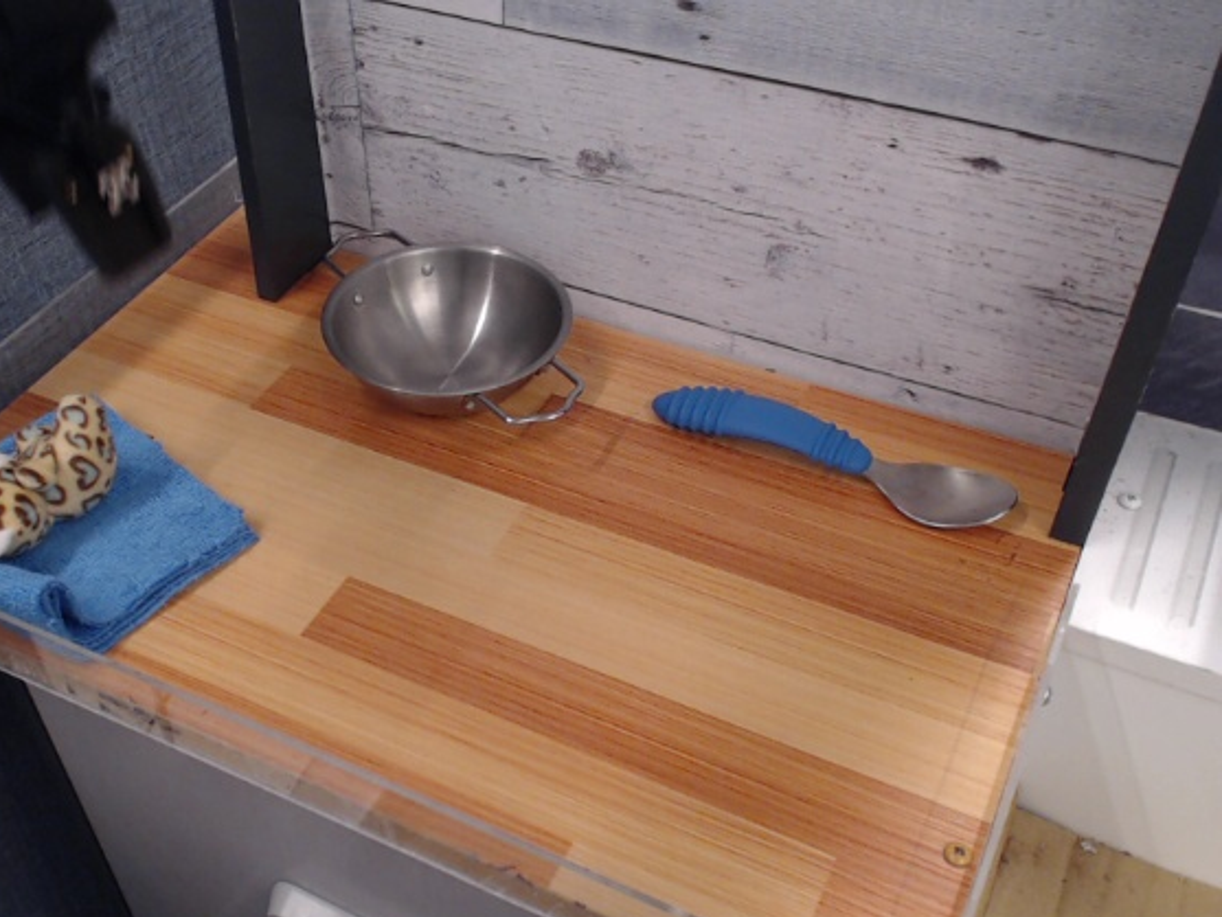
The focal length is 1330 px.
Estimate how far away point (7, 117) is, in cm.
41.1
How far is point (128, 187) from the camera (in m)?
0.387
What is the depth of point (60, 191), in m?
0.383
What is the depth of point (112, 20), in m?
0.395
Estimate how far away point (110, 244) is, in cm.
41.4
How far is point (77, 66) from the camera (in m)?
0.382
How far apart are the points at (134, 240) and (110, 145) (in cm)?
3.9
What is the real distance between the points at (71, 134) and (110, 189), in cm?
2.1
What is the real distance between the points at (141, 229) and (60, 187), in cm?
3.9
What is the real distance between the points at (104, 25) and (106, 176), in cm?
5.0
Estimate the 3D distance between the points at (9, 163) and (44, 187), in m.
0.067
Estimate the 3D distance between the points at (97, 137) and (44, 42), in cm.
3.2
